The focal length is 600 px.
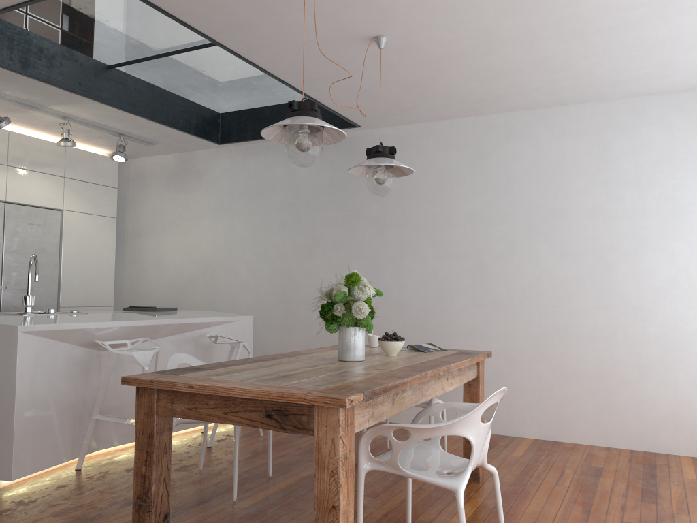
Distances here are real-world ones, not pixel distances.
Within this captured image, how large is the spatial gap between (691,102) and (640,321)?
1551mm

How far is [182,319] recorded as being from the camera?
4359 mm

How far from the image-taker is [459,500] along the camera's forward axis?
2.12 m

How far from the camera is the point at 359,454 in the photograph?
7.62 feet

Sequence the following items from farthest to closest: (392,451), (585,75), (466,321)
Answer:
(466,321) → (585,75) → (392,451)

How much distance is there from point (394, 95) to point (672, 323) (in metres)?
2.51

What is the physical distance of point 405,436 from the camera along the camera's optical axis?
4548 mm

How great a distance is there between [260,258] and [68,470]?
263cm

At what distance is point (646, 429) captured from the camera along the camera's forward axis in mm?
4185

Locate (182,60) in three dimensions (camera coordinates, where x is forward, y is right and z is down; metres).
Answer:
(4.55, -1.25, -1.52)

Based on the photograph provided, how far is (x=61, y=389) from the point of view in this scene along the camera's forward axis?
3522 mm

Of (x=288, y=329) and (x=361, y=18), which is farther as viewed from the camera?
(x=288, y=329)

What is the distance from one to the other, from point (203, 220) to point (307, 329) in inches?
63.6

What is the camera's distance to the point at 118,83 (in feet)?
15.6

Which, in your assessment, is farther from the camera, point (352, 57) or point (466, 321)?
point (466, 321)

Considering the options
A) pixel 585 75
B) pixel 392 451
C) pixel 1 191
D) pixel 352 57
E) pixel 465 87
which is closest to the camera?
pixel 392 451

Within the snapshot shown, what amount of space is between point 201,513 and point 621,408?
297cm

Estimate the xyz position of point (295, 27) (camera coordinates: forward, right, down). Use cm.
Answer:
(329, -29, -127)

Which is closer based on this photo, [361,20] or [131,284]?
[361,20]

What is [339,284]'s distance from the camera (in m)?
2.99

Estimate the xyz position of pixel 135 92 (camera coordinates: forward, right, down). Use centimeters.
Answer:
(490, -173, -137)

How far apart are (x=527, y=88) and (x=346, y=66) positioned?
4.31 feet

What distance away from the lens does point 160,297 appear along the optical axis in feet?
20.5
